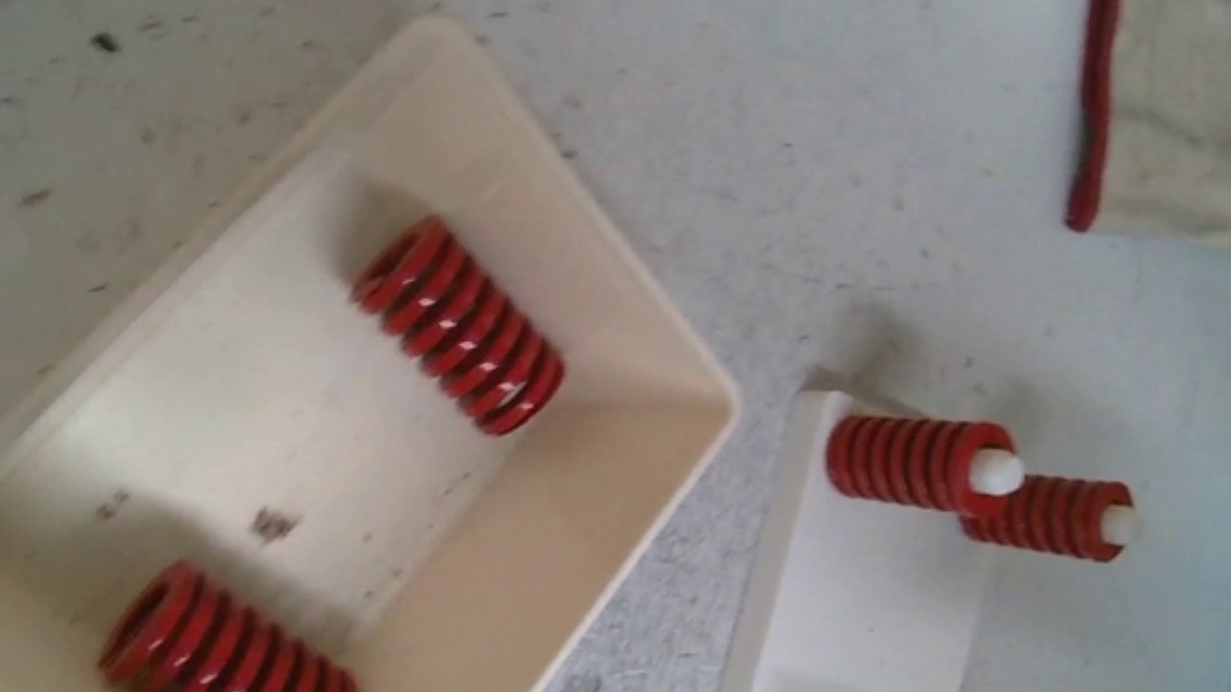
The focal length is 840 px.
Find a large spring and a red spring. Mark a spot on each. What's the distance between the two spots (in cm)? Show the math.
Large spring: at (1055, 514), depth: about 29.9 cm
Red spring: at (192, 647), depth: about 17.8 cm
Difference in the image plane: about 25.9 cm
Depth difference = 29.9 - 17.8 = 12.1 cm
Distance = sqrt(difference in the image plane^2 + depth difference^2) = sqrt(25.9^2 + 12.1^2) = 28.6 cm
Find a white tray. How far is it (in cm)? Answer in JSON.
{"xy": [450, 555], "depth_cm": 22.9}
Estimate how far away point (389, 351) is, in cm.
22.1
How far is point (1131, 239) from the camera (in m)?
0.41
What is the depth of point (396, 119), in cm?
18.1
